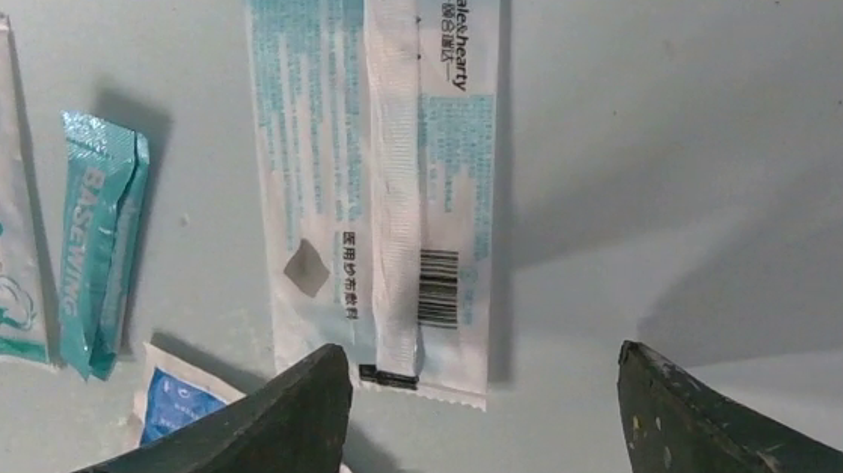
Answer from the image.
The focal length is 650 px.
Prompt: To set a sponge in the same half of the image as the small teal packet at pixel <109, 158>, should the robot put it in the left or right half?
Response: Left

Prompt: If a pan meant to centre the small teal packet at pixel <109, 158> went the wrong way, which edge of the view would the small teal packet at pixel <109, 158> drift toward, right or left?
Response: Left

